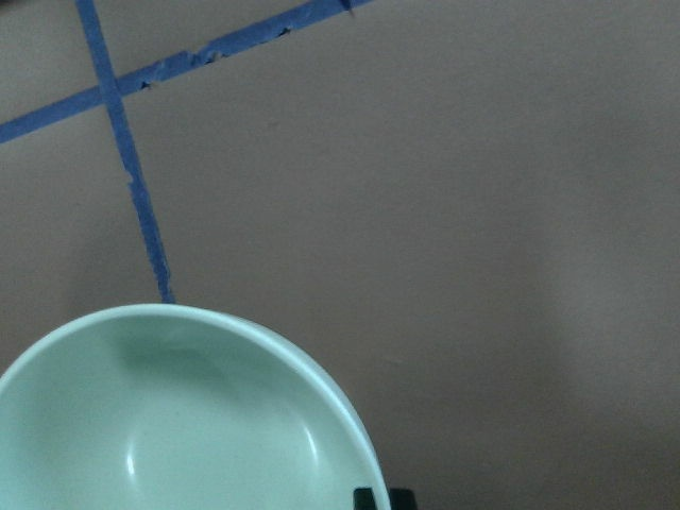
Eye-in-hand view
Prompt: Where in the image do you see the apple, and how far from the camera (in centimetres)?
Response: I can't tell, because I don't see any apple.

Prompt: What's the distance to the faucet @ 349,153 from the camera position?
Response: I can't see the faucet here.

